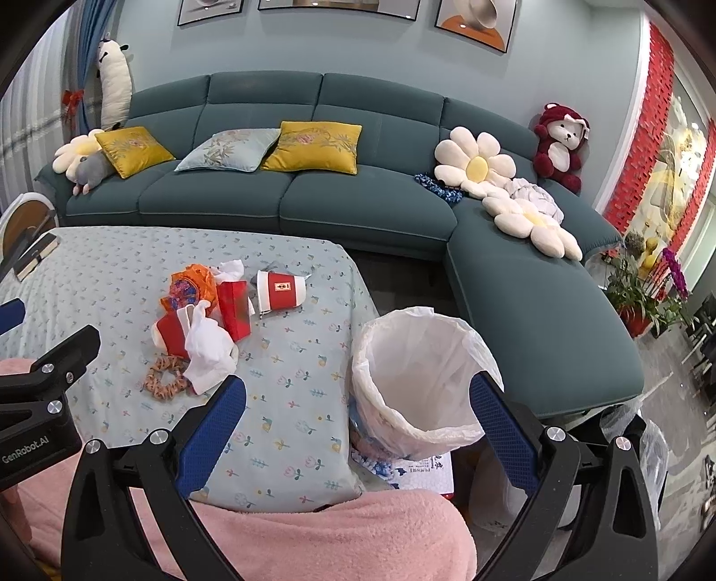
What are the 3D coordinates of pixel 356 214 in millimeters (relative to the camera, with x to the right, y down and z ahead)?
(-12, -322, 1008)

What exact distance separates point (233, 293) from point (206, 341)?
0.268ft

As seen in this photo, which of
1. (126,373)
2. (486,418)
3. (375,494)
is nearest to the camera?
(486,418)

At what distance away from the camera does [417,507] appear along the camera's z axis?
236 mm

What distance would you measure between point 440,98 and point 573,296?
4.284 feet

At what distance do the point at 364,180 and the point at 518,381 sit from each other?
947mm

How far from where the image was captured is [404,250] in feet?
3.691

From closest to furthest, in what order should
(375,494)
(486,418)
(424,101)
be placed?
(486,418) → (375,494) → (424,101)

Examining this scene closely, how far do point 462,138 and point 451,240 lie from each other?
2.389 feet

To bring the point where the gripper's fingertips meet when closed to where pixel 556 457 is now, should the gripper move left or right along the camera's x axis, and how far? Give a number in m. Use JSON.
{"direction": "right", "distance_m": 0.057}

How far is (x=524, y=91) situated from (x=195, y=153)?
6.603ft

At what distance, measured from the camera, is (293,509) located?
259mm

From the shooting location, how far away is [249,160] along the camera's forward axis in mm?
1031

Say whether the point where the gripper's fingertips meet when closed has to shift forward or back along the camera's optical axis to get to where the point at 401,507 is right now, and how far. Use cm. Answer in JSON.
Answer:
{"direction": "forward", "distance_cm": 10.9}

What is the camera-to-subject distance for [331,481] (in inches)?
11.64

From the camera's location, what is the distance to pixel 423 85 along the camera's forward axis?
1.277 m

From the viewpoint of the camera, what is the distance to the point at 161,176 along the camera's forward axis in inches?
39.89

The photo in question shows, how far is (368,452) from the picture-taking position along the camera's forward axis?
0.495 metres

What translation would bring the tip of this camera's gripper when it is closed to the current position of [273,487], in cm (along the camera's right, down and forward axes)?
(-10.8, 19.4, 14.5)

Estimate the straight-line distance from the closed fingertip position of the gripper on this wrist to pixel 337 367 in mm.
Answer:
302

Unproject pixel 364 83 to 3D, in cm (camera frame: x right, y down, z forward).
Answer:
(2.7, -121.6, 120.4)

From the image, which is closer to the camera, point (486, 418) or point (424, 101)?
point (486, 418)

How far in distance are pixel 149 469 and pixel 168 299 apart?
1.575 feet

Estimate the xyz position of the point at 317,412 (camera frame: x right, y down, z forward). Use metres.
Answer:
(-0.059, 0.156, 0.363)

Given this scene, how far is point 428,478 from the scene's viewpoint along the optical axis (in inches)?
20.15

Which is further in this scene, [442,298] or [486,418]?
[442,298]

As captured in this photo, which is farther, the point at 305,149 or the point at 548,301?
the point at 305,149
